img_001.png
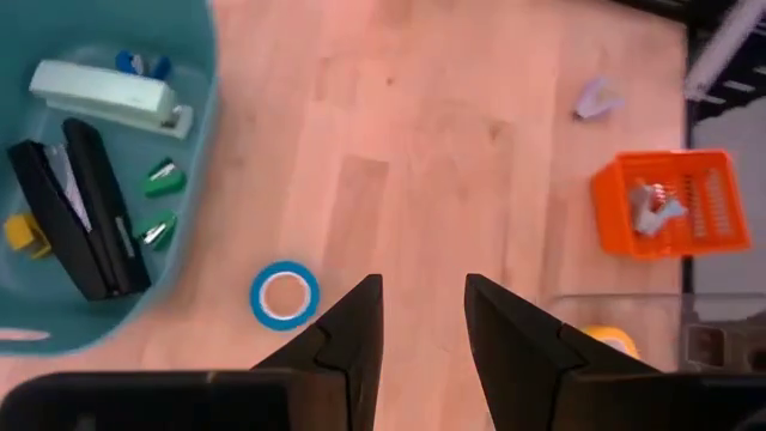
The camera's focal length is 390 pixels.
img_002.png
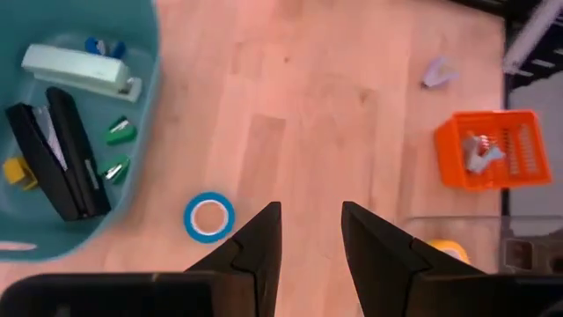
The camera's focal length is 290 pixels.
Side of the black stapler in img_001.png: left.
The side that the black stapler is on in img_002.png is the left.
